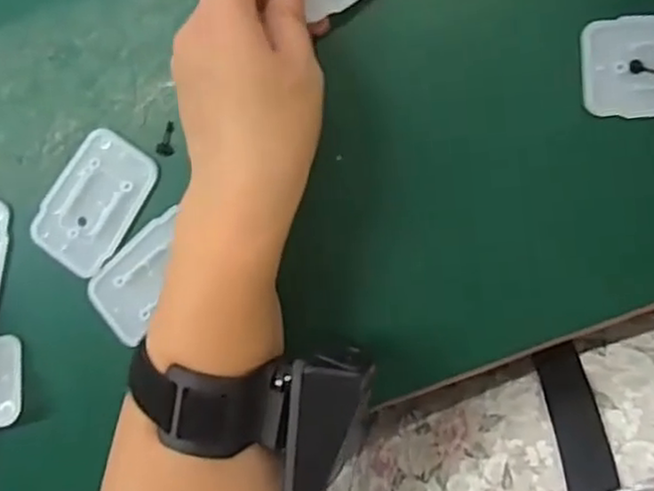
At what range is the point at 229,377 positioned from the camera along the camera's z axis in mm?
283

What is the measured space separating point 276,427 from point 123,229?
12.6 centimetres

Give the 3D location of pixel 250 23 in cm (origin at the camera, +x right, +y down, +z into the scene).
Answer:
(-3.1, -9.0, 26.9)

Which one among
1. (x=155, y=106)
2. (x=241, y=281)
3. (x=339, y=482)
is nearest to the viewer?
(x=241, y=281)

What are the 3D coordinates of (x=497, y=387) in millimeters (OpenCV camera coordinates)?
(95, 77, 397)

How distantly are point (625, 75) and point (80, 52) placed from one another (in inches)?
10.54

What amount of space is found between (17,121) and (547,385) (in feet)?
1.018

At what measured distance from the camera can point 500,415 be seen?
1.240ft

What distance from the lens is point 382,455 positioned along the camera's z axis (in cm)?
43.1

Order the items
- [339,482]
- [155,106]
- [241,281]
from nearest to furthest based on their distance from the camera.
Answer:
1. [241,281]
2. [155,106]
3. [339,482]

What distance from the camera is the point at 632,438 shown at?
337mm

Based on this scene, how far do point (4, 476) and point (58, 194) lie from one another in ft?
0.487

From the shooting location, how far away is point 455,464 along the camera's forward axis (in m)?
0.377

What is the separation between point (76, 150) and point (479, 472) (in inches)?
10.29

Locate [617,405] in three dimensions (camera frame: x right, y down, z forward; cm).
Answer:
(14.1, 7.6, 34.9)

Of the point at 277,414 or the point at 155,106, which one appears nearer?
the point at 277,414

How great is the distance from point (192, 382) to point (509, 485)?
0.169 m

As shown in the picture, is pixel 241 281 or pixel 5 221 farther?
pixel 5 221

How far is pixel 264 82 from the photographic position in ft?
0.874

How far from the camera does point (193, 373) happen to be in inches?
11.12

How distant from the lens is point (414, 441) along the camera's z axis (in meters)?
0.411

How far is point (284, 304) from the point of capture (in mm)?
320
